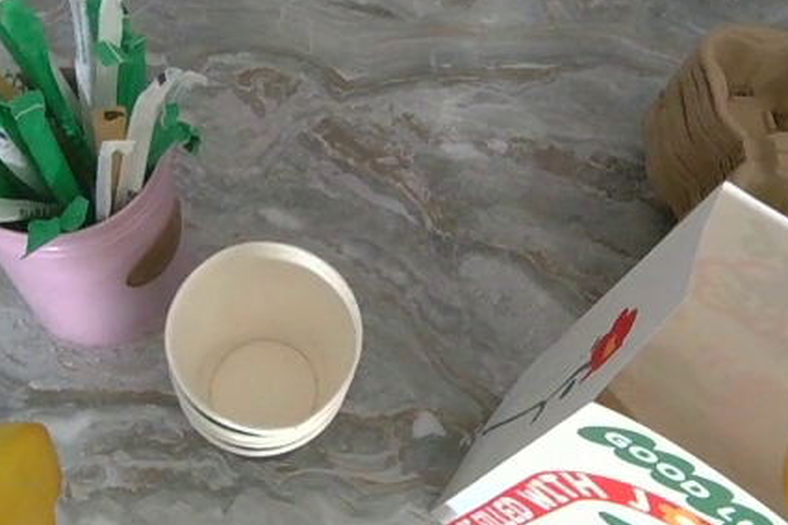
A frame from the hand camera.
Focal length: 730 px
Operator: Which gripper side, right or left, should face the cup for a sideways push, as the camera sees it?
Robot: left
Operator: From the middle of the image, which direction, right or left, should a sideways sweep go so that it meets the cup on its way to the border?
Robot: left
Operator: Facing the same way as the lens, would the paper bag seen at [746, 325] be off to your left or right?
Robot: right
